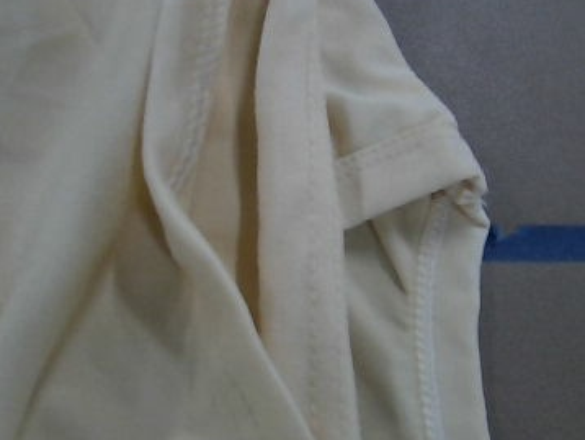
Query: From the spot at pixel <229, 162>, how far is the spot at pixel <44, 10> in cm? Format: JSON
Result: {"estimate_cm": 6.0}
Query: What distance separates the spot at pixel <80, 126> from the camera in cm? Format: JSON
Result: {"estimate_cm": 18.6}
Query: What's the depth to the spot at pixel <126, 46> in cm? Format: JSON
Result: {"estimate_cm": 19.5}
Query: How far is the spot at pixel <44, 10> from me, looking through this camera in cm? Format: JSON
Result: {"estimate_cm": 19.0}
